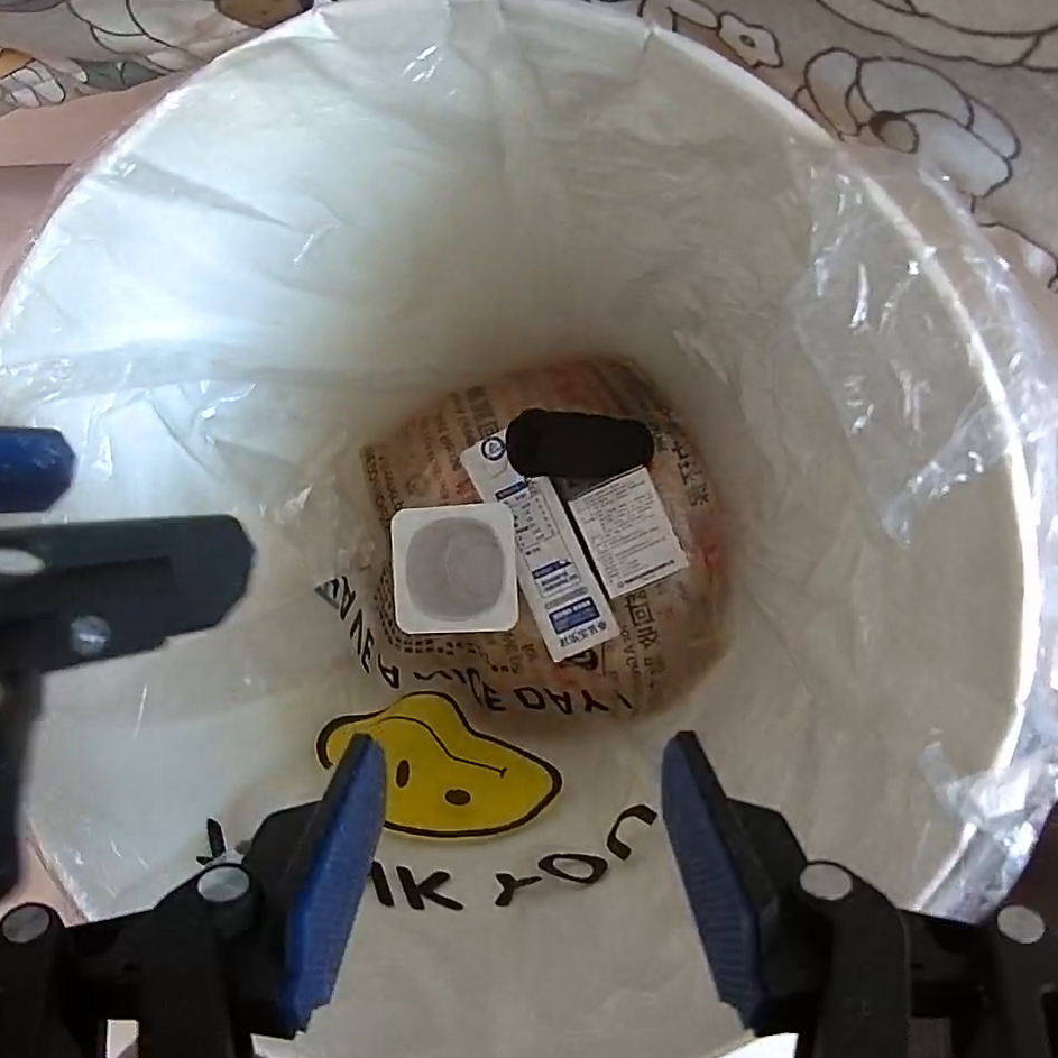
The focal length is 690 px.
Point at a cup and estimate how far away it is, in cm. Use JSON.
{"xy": [451, 570], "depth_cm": 34.5}
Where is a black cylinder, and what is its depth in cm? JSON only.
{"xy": [580, 443], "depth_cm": 33.5}
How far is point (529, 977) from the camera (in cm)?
16.4
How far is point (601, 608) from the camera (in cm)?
34.4
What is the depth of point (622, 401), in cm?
35.3
